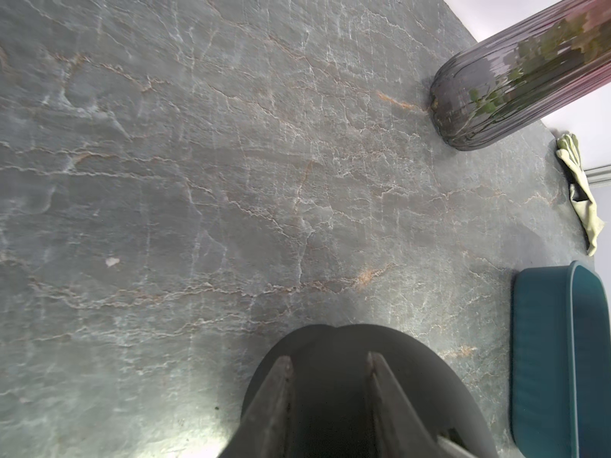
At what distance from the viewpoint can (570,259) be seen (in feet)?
1.535

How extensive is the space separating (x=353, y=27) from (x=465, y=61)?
123mm

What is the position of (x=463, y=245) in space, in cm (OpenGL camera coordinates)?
(18.7, -1.9, -29.1)

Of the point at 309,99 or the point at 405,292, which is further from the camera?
the point at 405,292

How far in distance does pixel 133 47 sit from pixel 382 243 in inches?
8.46

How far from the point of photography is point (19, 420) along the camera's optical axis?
4.77 inches

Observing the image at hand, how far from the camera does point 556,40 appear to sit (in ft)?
0.649

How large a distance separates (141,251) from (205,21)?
0.144m

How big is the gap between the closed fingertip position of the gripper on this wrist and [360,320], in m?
0.123

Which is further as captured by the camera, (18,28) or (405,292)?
(405,292)

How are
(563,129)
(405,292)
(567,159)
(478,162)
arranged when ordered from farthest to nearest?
(563,129) > (567,159) > (478,162) > (405,292)

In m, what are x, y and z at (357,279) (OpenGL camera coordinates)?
(0.045, -0.039, -0.214)

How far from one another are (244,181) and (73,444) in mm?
147

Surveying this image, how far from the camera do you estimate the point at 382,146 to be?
0.796ft

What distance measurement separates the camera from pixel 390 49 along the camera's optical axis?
263 millimetres

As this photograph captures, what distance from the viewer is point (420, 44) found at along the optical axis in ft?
0.953

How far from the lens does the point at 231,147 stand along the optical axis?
175 mm

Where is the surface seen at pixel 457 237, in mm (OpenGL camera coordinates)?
(177, -10, -287)

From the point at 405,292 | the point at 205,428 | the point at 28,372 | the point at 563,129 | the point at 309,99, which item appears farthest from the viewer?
the point at 563,129

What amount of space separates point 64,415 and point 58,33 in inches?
6.83

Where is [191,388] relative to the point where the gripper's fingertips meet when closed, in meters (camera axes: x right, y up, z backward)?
(-0.071, -0.034, -0.056)

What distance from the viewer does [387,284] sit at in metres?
0.229

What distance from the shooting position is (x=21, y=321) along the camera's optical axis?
0.407 ft

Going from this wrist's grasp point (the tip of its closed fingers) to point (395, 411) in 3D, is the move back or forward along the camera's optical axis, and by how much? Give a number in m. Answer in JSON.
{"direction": "back", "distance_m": 0.029}

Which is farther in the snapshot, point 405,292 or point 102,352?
point 405,292

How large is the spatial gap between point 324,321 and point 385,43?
0.264 metres

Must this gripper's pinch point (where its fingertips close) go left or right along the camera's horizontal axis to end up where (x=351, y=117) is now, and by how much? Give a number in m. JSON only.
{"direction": "right", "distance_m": 0.035}
